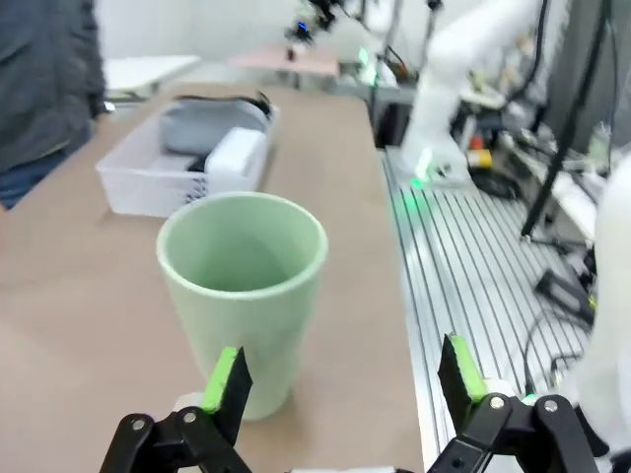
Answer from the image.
Distance of the surface at (516, 375) from the lens in mm? Approx. 474 mm.
Distance of the surface at (514, 203) from the lens in mm? Approx. 907 mm.
Distance of the surface at (385, 299) from the lens in mm? Approx. 377 mm.
Distance of the surface at (206, 421) from the lens in mm? Approx. 88 mm.
Distance of the surface at (238, 41) from the lens in mm? Approx. 3065 mm.
Distance of the surface at (173, 43) from the lens in mm? Approx. 2846 mm.
Say the depth of the surface at (245, 36). In mm, please. Approx. 3023 mm.
What distance separates the surface at (238, 41) from the surface at (173, 43) in mm? Approx. 656 mm.
